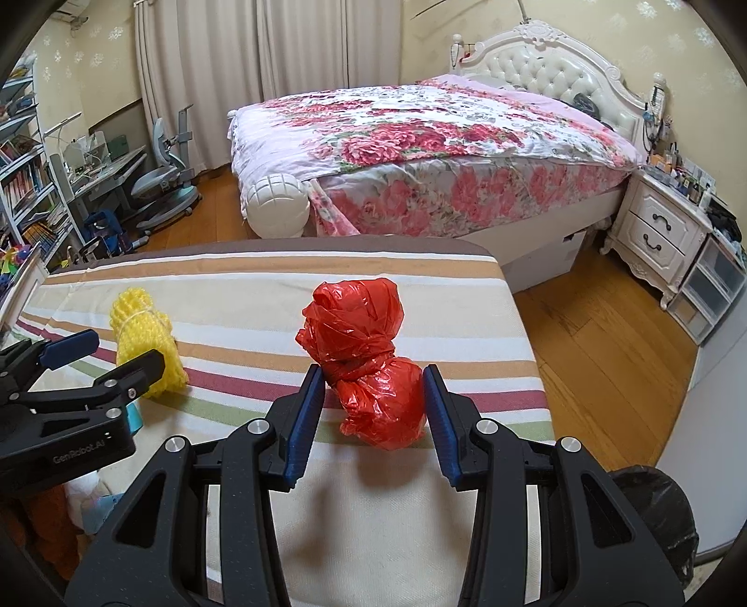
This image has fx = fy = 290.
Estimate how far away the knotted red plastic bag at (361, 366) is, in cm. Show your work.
True span ≈ 7.0 cm
Endpoints: (337, 282), (386, 450)
Span in the image = sqrt((386 - 337)^2 + (450 - 282)^2) = 175 px
Distance = focal length * true span / span in the image = 290 * 7.0 / 175 = 11.6 cm
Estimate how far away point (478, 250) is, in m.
0.24
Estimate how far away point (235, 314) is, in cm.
19.6
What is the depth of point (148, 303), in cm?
15.1
